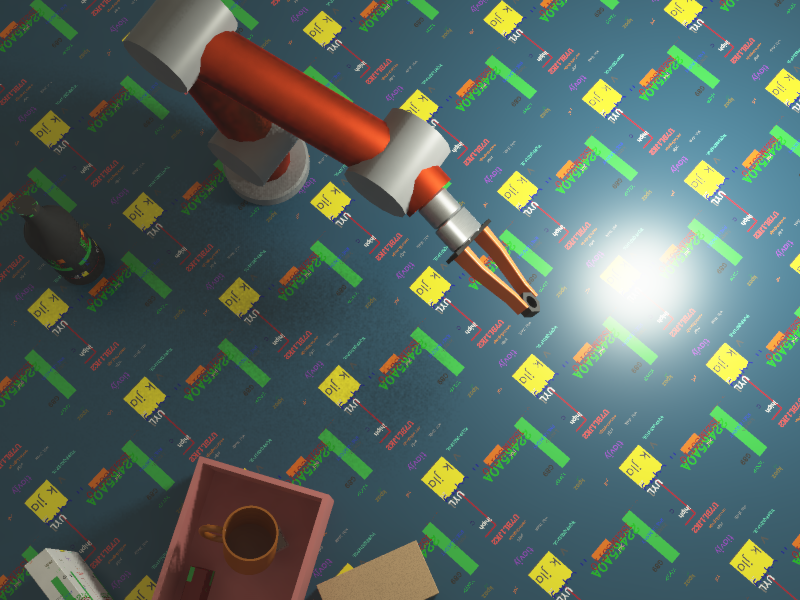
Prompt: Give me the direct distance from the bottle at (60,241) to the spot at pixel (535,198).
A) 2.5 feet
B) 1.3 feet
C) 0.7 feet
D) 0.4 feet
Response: A) 2.5 feet

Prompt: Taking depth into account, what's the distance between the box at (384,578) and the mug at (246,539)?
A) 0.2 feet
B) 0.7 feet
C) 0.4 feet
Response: B) 0.7 feet

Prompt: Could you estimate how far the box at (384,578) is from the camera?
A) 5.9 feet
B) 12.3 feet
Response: A) 5.9 feet

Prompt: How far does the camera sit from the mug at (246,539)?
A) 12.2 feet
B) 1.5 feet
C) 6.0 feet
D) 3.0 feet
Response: C) 6.0 feet

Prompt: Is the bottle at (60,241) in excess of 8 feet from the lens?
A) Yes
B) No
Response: B) No

